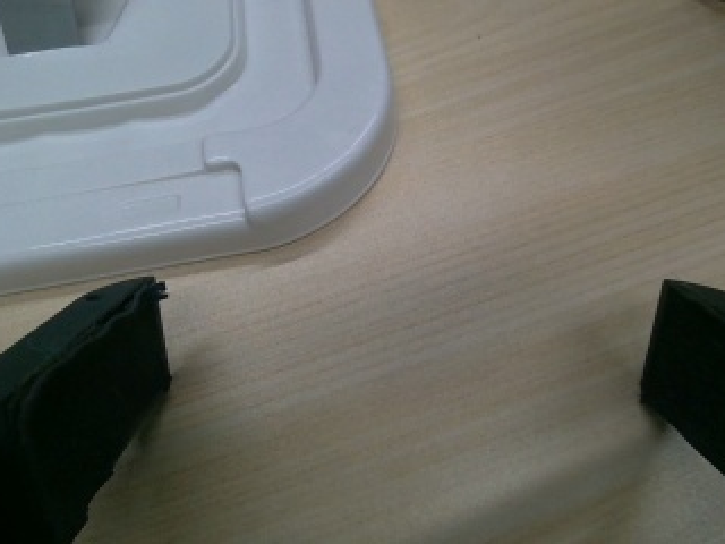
What distance is there between the spot at pixel (103, 177) and the spot at pixel (422, 372), in centimetres? Reply in plain English.
=> Roughly 8.3 centimetres in a straight line.
What distance is there between the spot at pixel (304, 48) and the spot at pixel (698, 479), in centimetres? Reply in plain English.
=> Roughly 13.0 centimetres in a straight line.
What distance is there between the spot at pixel (687, 488) and the spot at pixel (239, 232), in centimetres? Reply in plain English.
=> Roughly 10.2 centimetres in a straight line.
